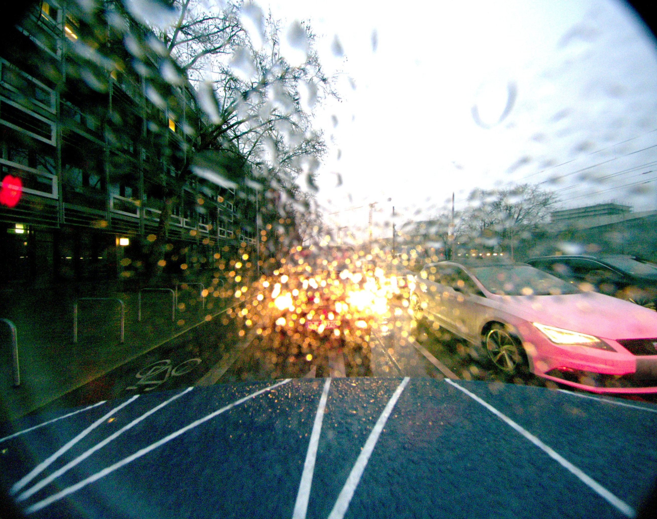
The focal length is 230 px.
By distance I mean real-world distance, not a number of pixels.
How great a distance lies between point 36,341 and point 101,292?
8065mm

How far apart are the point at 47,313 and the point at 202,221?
2188cm

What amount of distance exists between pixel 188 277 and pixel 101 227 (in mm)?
6928

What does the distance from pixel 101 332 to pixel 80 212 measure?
432 inches

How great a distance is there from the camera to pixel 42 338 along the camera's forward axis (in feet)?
16.3

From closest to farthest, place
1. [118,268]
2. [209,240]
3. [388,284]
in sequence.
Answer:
[388,284]
[118,268]
[209,240]

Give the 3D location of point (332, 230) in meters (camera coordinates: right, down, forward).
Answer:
(0.88, -8.53, 63.59)

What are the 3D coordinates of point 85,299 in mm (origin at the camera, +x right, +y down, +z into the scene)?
(-10045, 1528, 9492)

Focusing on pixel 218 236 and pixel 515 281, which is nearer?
pixel 515 281

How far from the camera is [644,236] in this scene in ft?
98.1

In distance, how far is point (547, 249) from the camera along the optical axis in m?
43.6

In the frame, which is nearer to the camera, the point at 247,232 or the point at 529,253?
the point at 247,232

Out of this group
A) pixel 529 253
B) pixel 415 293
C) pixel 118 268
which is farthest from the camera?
pixel 529 253

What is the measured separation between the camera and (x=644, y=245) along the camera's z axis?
29.9 m

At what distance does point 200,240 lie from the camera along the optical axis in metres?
26.0

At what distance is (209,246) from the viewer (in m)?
28.6

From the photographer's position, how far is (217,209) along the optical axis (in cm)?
2838

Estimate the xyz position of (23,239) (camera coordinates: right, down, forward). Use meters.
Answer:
(-19.33, -1.45, 14.55)

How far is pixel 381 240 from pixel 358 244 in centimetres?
2118

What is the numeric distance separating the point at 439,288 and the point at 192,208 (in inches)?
1065

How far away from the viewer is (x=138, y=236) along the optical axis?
17263 millimetres

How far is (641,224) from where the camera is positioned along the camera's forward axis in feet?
99.2

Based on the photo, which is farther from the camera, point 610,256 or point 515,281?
point 610,256
